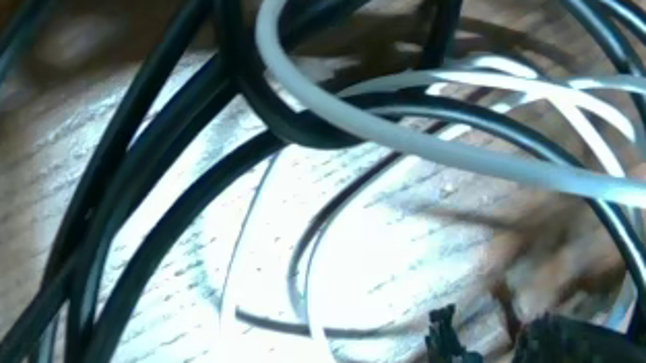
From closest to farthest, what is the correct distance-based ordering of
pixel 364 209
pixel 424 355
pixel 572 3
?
1. pixel 572 3
2. pixel 364 209
3. pixel 424 355

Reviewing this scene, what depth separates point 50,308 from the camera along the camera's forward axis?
0.115 metres

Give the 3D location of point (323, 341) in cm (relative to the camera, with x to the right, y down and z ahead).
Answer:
(-0.1, 3.8, 16.6)

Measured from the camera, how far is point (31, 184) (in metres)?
0.127

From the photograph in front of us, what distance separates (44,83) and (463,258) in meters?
0.108

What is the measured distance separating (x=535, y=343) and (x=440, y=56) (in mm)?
63

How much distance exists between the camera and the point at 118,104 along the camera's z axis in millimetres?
127

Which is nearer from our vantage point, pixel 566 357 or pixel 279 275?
pixel 566 357

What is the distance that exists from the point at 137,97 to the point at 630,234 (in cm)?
11.3

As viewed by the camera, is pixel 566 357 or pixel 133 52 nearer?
pixel 566 357

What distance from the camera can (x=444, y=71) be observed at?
133 mm

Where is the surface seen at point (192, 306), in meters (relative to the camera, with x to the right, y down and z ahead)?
(-0.030, 0.028, 0.153)

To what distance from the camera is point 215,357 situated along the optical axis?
16.1 cm

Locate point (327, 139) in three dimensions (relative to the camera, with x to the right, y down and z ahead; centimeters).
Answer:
(0.0, -0.7, 11.4)

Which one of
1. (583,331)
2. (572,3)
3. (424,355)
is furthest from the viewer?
(424,355)

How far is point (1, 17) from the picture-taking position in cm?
11.2

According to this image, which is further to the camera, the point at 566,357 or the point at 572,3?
the point at 572,3

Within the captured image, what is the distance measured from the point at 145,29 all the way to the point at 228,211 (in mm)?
44

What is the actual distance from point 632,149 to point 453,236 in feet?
0.157

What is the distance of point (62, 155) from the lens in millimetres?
127

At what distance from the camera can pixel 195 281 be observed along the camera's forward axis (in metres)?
0.150

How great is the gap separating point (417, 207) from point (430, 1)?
1.89 inches

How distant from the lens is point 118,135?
0.115 metres
